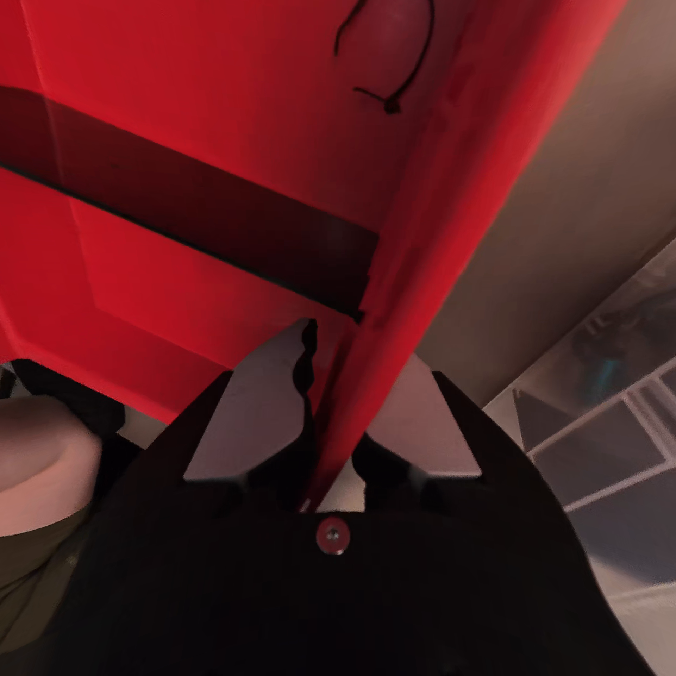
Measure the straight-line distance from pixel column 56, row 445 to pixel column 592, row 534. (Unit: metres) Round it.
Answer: 0.43
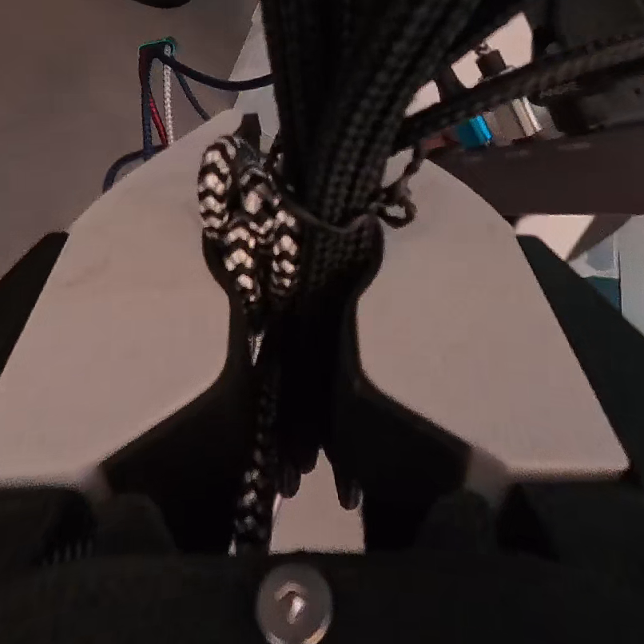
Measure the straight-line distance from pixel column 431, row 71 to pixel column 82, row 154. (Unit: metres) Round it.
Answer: 0.31
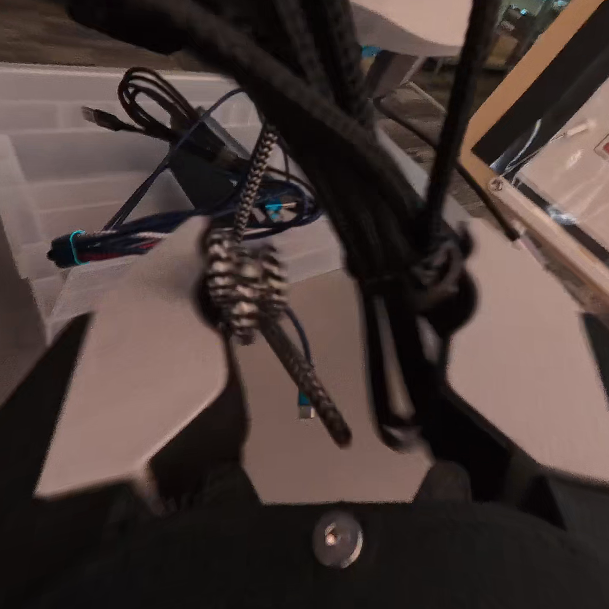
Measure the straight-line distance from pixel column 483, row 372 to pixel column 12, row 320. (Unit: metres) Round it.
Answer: 0.34
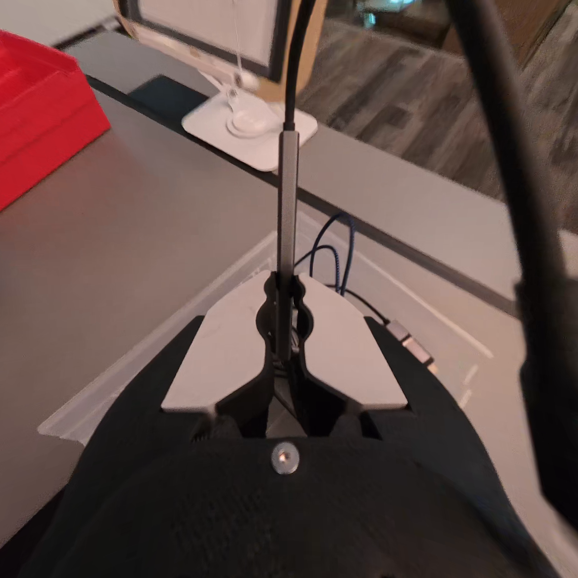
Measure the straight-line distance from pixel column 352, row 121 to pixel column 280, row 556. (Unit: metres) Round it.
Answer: 1.96
